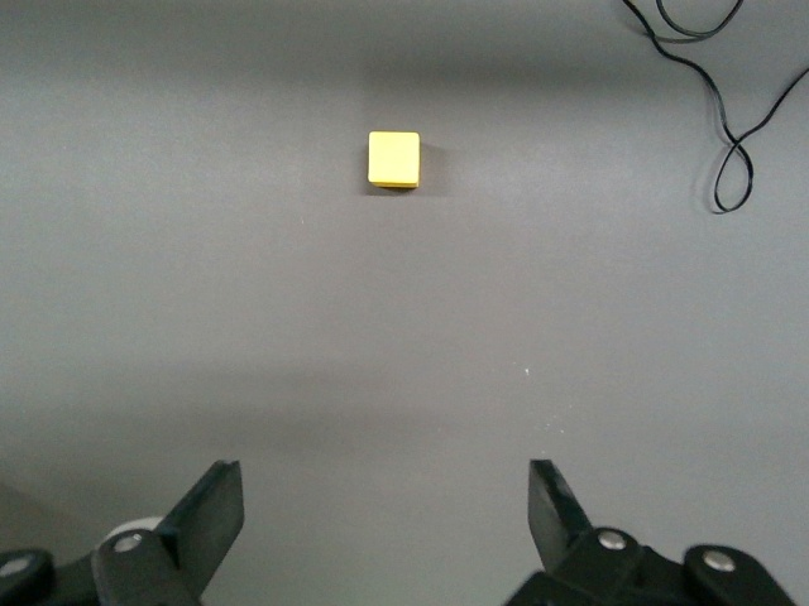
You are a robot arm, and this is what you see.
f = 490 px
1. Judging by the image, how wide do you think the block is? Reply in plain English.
The width of the block is 5 cm.
